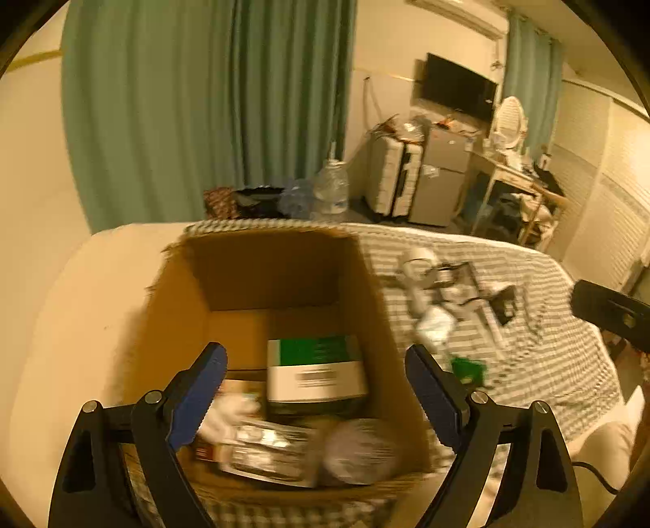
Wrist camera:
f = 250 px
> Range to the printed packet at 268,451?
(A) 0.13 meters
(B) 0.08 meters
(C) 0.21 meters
(C) 0.21 meters
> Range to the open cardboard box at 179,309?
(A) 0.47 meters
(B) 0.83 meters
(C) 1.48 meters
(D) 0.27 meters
(D) 0.27 meters
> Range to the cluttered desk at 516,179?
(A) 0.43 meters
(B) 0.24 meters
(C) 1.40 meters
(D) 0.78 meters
(C) 1.40 meters
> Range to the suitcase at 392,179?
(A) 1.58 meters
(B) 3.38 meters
(A) 1.58 meters
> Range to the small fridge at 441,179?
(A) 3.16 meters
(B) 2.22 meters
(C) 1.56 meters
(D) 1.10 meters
(C) 1.56 meters
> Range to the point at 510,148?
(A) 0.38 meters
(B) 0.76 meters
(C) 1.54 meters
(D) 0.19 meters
(C) 1.54 meters
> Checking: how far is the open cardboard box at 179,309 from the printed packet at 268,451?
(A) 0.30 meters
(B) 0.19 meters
(B) 0.19 meters
